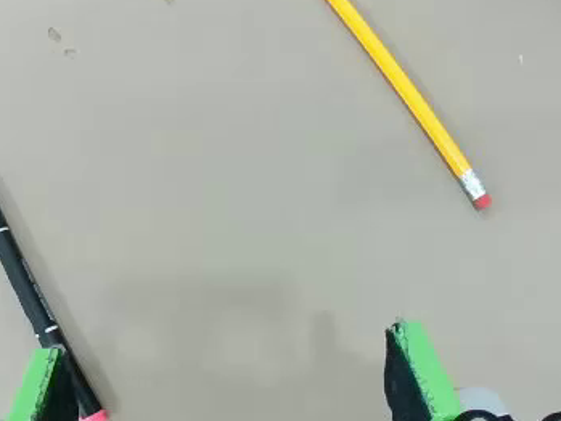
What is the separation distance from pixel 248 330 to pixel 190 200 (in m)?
0.062

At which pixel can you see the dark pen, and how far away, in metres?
[24, 288], 0.244 metres

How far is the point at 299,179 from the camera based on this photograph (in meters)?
0.252

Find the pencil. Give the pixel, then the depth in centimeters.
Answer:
[368, 42], 25.0 centimeters

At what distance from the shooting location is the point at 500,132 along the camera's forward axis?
9.84 inches

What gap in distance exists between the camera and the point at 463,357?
0.800 ft

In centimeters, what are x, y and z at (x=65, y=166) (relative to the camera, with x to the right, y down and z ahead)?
(-9.9, -2.0, 25.6)

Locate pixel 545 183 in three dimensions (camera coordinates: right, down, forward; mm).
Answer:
(121, -11, 248)

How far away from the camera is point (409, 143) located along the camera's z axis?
0.251 m

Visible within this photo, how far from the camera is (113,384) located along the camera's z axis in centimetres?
24.8

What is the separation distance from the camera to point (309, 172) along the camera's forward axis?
0.826 feet

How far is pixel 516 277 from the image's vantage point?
9.66 inches

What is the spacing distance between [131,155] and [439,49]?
0.149m

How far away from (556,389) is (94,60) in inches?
10.46

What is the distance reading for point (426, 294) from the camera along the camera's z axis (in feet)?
0.808

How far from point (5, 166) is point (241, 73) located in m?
0.121
